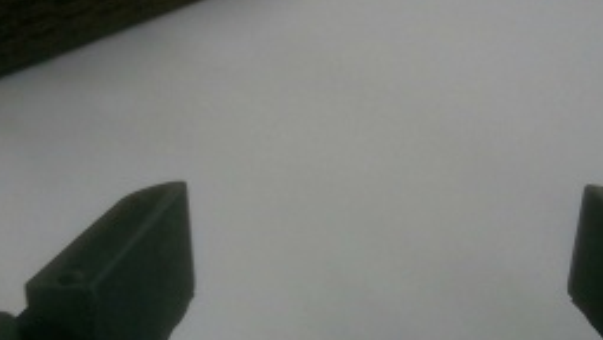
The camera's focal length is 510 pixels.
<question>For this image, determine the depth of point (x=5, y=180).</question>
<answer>29.0 cm</answer>
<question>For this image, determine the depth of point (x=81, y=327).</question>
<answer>6.8 cm</answer>
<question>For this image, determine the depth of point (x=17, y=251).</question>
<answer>25.2 cm</answer>
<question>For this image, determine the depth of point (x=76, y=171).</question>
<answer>29.2 cm</answer>
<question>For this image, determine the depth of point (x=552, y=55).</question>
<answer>34.1 cm</answer>
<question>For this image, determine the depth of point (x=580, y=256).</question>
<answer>9.4 cm</answer>
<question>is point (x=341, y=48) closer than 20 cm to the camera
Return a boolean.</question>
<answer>false</answer>
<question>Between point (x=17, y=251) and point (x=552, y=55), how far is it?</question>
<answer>34.0 cm</answer>
